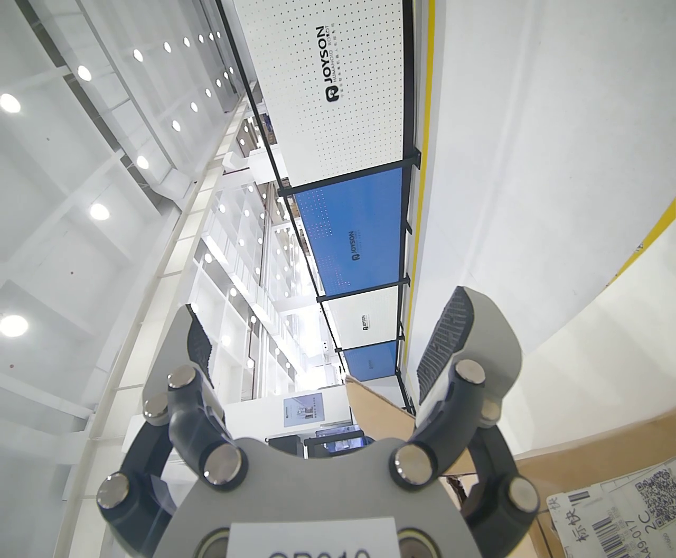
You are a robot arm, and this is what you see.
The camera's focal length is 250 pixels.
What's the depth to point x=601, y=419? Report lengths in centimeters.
I'd say 23.1 centimeters.
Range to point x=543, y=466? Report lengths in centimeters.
Its depth is about 14.7 centimeters.
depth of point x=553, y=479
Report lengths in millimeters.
I'd estimate 142 millimeters.
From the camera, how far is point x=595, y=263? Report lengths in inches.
Maybe 30.2 inches.
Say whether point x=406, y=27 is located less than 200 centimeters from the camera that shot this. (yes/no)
yes
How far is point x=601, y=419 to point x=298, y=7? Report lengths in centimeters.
Roughly 167.9 centimeters.
